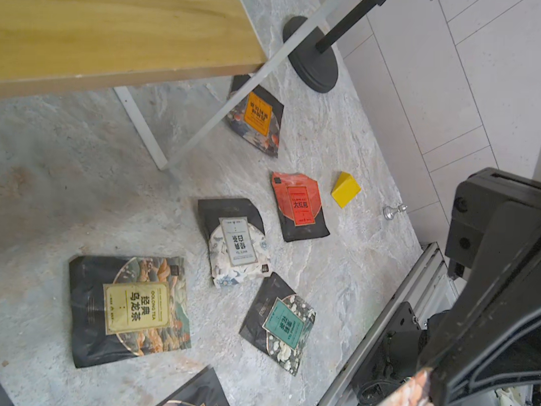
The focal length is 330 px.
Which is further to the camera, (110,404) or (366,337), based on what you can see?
(366,337)

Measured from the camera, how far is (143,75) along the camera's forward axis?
17.3 centimetres

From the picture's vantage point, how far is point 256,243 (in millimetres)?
374

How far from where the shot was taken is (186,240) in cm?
33.3

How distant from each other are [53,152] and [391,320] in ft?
1.463

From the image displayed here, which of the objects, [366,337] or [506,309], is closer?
[506,309]

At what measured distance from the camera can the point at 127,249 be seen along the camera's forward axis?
0.977ft

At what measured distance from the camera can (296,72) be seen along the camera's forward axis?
52.6 cm

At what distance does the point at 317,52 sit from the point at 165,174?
0.332 meters

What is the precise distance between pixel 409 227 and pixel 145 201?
0.487 m

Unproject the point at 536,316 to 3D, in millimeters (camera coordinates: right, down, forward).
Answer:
(89, 35, 95)

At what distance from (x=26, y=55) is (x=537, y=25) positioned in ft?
2.062

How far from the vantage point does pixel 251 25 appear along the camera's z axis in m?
0.228

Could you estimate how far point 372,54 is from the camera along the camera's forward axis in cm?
64.7

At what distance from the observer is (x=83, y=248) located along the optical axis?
28.0 centimetres

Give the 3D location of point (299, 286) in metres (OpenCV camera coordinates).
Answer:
(0.036, 0.097, 0.398)

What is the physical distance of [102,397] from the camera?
252 mm

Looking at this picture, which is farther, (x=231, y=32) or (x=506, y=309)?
(x=231, y=32)

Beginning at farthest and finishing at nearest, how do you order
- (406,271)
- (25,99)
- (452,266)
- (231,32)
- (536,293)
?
(406,271) > (25,99) > (231,32) > (452,266) > (536,293)

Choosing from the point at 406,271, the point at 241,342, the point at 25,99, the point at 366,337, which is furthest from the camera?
the point at 406,271

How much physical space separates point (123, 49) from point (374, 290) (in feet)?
1.428

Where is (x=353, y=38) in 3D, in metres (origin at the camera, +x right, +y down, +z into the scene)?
(0.163, -0.288, 0.661)

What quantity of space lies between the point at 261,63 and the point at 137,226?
17.1 centimetres
